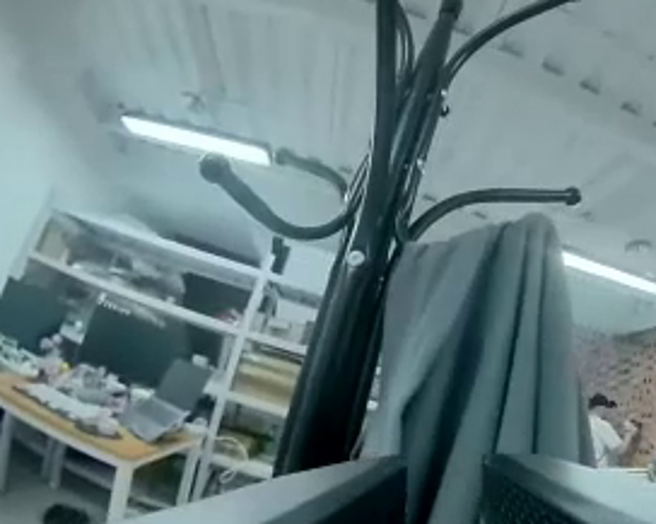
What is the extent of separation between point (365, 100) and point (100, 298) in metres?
2.06

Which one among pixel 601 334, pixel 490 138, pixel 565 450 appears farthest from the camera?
pixel 601 334

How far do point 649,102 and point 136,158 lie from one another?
428.1cm

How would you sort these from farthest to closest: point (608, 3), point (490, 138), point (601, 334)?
point (601, 334), point (490, 138), point (608, 3)

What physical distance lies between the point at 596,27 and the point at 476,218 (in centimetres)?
189.9

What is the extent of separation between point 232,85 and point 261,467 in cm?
254.1

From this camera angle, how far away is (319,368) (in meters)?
0.24

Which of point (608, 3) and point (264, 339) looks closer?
point (608, 3)

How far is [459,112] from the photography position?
1.98m

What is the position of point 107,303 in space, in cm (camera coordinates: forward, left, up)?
(226.9, 139.3, -24.5)

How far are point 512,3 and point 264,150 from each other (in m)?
1.63

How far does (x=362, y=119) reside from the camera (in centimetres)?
238.0

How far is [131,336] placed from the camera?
7.227 ft

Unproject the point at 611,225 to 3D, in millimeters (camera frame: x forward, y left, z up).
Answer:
(2268, -2167, 301)

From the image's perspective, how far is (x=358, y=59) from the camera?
1928 mm

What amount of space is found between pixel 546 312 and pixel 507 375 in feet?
0.14

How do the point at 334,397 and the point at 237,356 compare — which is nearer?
the point at 334,397

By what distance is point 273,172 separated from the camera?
10.167ft

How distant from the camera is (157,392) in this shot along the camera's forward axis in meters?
1.94

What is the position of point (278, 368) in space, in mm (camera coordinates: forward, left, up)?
(2451, 344, -699)

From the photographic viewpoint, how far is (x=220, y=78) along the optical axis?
248.4 centimetres

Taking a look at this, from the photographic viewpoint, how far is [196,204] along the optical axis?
378.4 centimetres

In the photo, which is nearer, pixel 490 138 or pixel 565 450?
pixel 565 450
